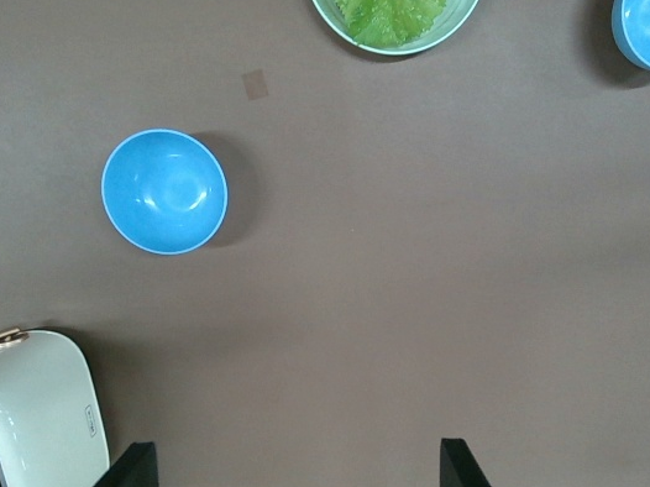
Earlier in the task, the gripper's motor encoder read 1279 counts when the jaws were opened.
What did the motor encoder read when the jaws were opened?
1279 counts
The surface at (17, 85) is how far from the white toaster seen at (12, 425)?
0.37 meters
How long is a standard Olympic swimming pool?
50 metres
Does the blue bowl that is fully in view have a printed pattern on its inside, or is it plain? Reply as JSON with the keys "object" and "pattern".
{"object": "blue bowl", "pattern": "plain"}
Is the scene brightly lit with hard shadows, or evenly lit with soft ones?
The scene is fairly evenly lit, with soft-edged shadows beside the objects.
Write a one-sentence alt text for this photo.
A top-down view of a grey-brown surface with blue bowls, a pale green dish holding something leafy and green, and a glossy white object at the lower left.
